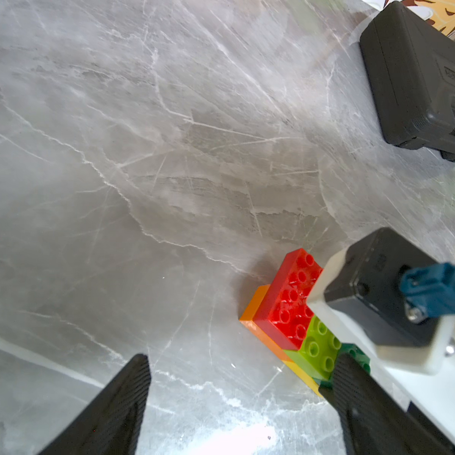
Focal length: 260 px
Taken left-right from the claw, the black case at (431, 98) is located 24 centimetres right.
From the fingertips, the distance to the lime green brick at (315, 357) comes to 10 centimetres.
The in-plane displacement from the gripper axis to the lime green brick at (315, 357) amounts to 5 centimetres right and 7 centimetres down.
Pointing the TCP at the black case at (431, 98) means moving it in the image up.
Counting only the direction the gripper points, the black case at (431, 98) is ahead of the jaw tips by 29 centimetres.
